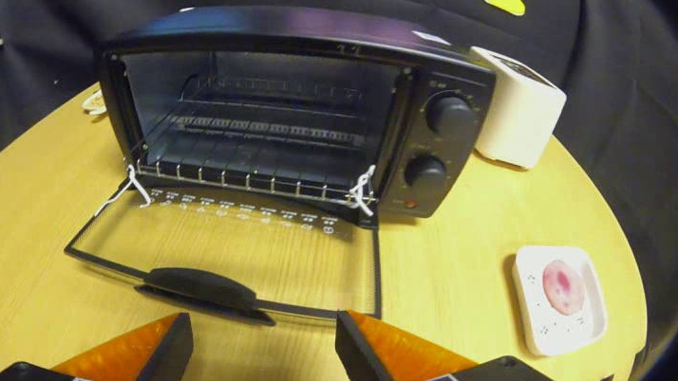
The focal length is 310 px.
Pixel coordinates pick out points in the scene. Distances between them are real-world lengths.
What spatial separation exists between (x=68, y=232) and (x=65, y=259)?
43mm

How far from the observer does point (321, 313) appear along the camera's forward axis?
22.7cm

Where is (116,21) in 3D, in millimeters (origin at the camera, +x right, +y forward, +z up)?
(-538, 532, 519)

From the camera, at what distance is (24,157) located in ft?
1.07

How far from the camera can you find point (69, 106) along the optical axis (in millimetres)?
480

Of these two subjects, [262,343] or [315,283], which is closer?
[262,343]

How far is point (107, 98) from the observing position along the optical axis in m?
0.22

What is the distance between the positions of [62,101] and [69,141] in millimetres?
470

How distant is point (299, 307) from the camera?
227mm

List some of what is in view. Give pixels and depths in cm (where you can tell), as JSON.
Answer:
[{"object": "wire rack", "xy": [261, 164]}, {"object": "pink doughnut", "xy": [562, 287]}, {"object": "round wooden table", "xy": [13, 282], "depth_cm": 17.1}, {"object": "white square plate", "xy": [536, 316]}, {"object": "black toaster oven", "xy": [299, 108]}, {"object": "white boxy appliance", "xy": [517, 108], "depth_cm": 39.4}]

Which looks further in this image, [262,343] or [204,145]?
[204,145]

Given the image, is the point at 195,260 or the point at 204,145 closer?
the point at 195,260

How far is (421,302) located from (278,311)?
126 millimetres

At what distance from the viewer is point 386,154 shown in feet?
0.88

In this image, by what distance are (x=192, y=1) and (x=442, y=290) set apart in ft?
2.69

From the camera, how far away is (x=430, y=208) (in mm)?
308

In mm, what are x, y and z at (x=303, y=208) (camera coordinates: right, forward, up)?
(-37, 326, -22)

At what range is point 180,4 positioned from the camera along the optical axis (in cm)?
55.7
